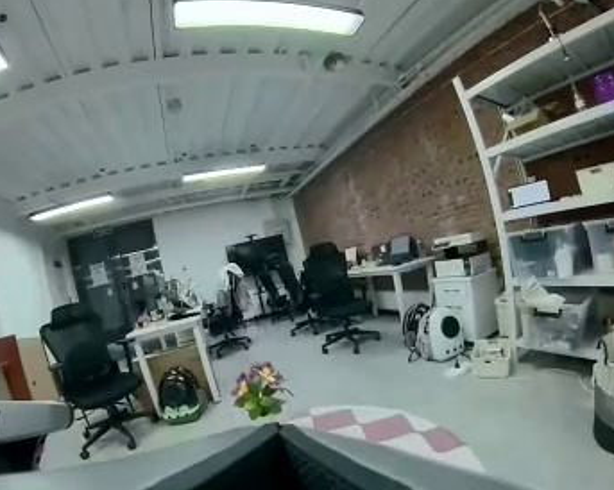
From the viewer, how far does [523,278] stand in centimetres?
144.8

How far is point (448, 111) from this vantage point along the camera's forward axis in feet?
8.072

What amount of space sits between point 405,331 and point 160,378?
6.965 feet

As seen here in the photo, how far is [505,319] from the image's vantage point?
1.772 metres

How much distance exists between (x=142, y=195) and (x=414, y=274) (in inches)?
166.65

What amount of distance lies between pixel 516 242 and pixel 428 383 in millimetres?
1056

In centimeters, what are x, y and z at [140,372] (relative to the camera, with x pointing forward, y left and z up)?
(172.9, 130.5, -96.9)

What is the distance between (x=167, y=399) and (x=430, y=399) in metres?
1.805

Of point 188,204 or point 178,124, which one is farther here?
point 188,204

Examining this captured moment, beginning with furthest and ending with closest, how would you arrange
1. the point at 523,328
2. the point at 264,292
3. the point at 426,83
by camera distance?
the point at 264,292
the point at 426,83
the point at 523,328

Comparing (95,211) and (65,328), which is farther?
(95,211)

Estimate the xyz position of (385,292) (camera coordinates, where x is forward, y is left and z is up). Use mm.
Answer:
(3663, -1094, -633)

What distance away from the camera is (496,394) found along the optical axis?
1.268 metres

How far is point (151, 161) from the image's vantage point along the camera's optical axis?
346.0 cm

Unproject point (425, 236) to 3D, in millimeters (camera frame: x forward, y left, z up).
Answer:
(2972, -1317, 114)

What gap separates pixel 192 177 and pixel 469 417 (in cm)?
390.5

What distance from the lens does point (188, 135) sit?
125.33 inches

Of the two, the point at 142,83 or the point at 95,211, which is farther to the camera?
the point at 95,211

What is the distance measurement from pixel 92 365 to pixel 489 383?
2.834m

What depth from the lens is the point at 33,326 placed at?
2.514 metres

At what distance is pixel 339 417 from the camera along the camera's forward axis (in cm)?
46.0

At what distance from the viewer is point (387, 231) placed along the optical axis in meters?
3.533

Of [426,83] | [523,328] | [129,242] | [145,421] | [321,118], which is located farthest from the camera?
[129,242]
